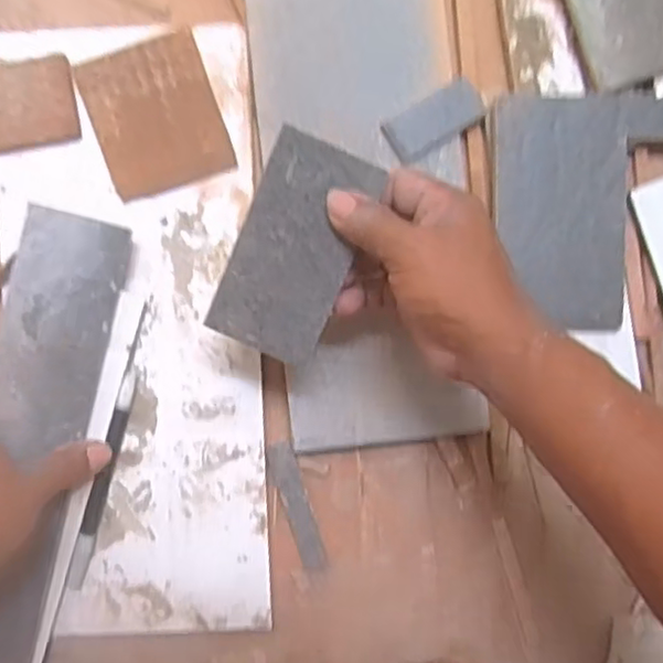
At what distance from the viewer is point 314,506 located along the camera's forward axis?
1.569ft

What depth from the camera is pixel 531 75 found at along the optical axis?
46.7cm

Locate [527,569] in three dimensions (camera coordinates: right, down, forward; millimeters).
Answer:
(133, 161, 468)

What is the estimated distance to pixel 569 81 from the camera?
46.7cm

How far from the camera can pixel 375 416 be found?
0.463m

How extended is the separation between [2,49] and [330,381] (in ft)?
1.004

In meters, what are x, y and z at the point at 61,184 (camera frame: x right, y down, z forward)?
(-0.177, -0.096, 0.481)

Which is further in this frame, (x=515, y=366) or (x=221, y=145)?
(x=221, y=145)

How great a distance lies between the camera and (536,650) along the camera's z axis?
46.4 centimetres

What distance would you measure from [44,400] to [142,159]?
0.167m

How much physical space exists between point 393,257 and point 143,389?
21.2 cm

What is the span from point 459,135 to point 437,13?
8.4 centimetres

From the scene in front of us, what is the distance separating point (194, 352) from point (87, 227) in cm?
10.2

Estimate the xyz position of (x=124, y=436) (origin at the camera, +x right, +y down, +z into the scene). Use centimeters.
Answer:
(-13.6, 7.0, 47.7)

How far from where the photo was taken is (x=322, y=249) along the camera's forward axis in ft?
1.291

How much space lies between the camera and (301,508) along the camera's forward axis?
0.471 metres

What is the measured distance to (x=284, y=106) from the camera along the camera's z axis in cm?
47.4

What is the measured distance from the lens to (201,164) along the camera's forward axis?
0.477 meters

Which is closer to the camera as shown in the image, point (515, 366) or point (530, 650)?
point (515, 366)

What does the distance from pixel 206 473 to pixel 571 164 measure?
312mm
